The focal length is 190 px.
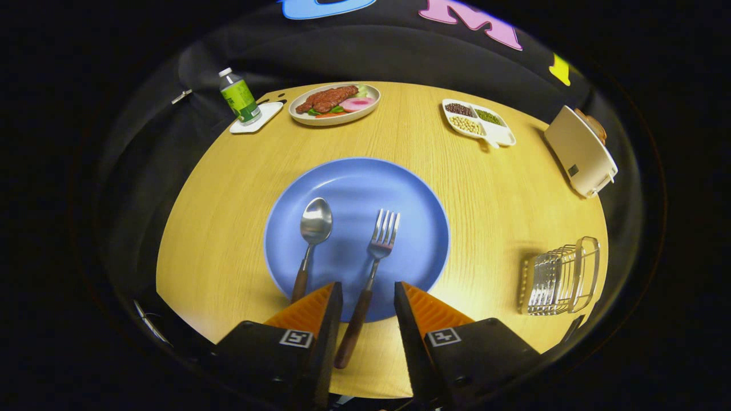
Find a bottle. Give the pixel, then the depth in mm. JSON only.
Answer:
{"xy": [240, 98], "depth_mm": 286}

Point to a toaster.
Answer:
[581,151]

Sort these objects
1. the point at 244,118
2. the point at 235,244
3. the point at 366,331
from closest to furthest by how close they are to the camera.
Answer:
the point at 366,331, the point at 235,244, the point at 244,118

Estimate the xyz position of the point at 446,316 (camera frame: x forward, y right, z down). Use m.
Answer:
(0.087, 0.044, 0.069)

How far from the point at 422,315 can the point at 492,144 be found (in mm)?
330

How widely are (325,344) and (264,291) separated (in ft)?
0.580

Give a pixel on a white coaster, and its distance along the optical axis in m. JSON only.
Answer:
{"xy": [268, 114], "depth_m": 0.383}

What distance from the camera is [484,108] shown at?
334mm

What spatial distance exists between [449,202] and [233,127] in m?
0.581

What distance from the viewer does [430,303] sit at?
10.6 cm

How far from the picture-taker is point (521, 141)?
29.7cm

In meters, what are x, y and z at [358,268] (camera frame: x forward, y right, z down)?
(0.199, -0.013, 0.070)

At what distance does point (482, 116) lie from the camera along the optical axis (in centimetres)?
31.9

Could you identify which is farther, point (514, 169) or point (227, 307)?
point (514, 169)

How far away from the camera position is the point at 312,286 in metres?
0.188

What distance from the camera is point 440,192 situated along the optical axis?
0.244 m

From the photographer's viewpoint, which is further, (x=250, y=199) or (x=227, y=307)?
(x=250, y=199)

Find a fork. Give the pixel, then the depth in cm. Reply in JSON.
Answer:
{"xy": [377, 251], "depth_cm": 20.5}

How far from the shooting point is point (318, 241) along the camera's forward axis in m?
0.210

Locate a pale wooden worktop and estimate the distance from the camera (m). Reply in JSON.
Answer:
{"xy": [502, 200], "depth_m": 0.231}

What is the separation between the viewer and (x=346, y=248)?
210 mm

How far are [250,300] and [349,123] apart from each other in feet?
1.269

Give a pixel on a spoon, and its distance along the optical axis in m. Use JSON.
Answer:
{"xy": [313, 237], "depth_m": 0.210}
